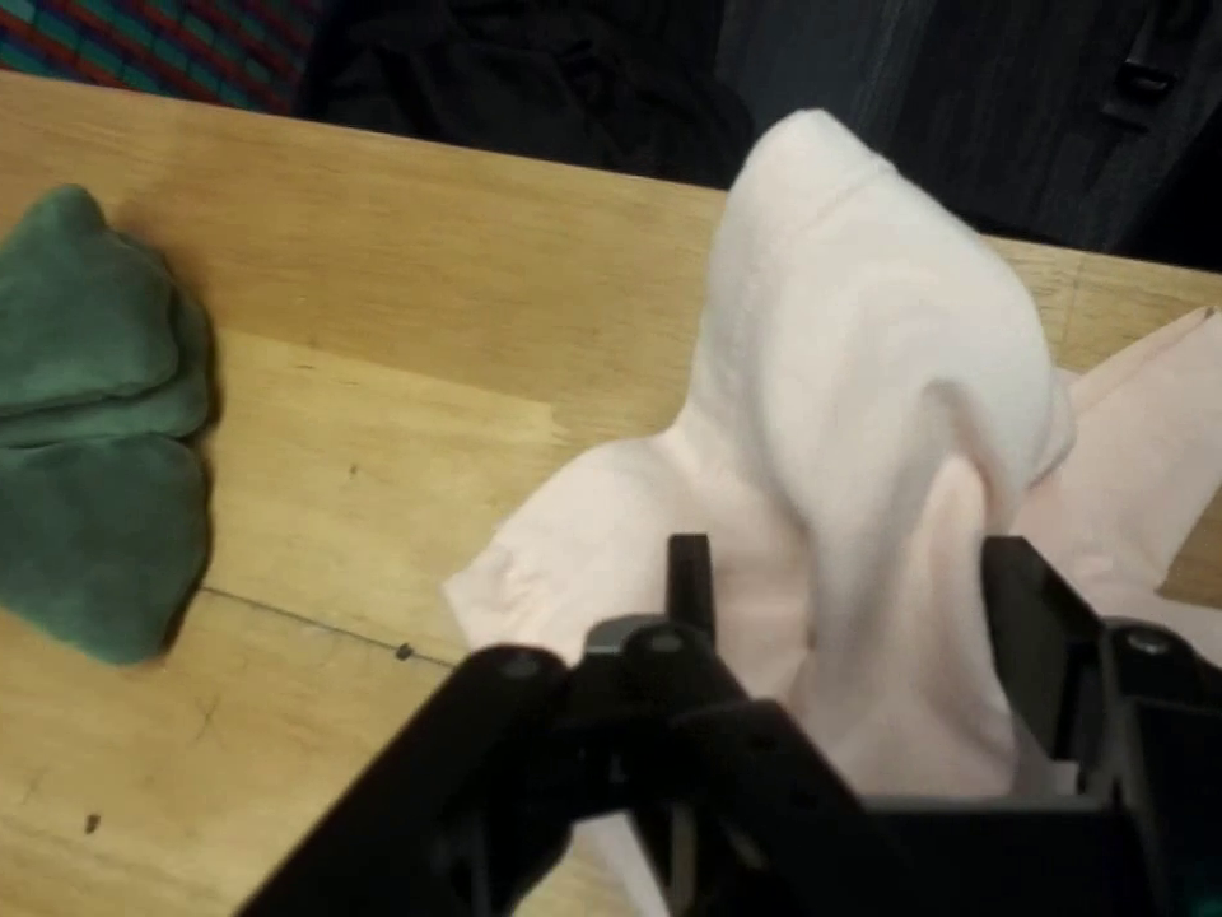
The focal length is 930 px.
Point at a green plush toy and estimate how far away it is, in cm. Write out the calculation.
Location: (43, 364)
Edge pixels: (26, 620), (53, 191)
Size in pixels = sqrt((53 - 26)^2 + (620 - 191)^2) = 430 px
Actual size: about 11.8 cm
Distance = focal length * actual size / size in pixels = 930 * 11.8 / 430 = 25.5 cm
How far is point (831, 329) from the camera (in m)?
0.17
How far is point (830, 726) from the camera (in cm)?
17.6
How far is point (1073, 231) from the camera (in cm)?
105.4
